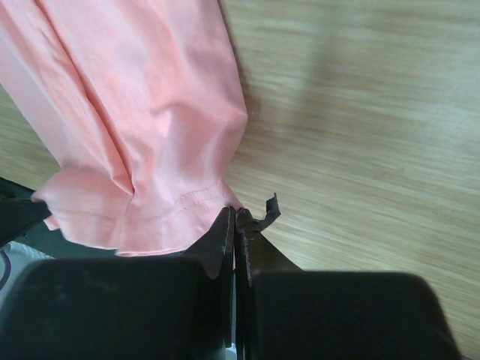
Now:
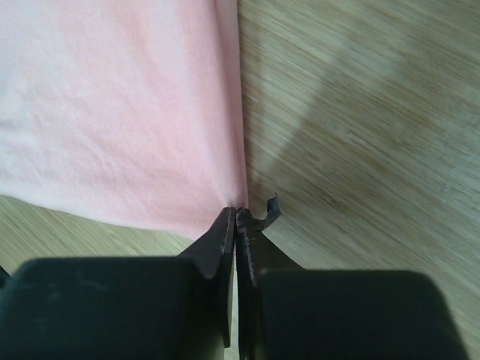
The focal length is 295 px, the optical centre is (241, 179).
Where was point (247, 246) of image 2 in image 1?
on the gripper
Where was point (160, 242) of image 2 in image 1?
out of view
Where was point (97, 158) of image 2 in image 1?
out of view
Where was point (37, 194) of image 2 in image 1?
out of view
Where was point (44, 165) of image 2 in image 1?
out of view
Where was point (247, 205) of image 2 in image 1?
moved
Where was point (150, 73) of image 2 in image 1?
out of view
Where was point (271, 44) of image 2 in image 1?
out of view
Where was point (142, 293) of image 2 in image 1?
on the gripper
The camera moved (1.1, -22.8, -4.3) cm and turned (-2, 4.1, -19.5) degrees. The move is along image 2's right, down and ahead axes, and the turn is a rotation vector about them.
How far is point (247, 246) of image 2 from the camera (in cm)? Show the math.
Match in image 1: it moves with the camera, so can't triangulate
Depth ≈ 9.4 cm
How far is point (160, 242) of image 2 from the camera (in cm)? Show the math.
Match in image 1: out of view, so can't triangulate
Depth ≈ 19.8 cm
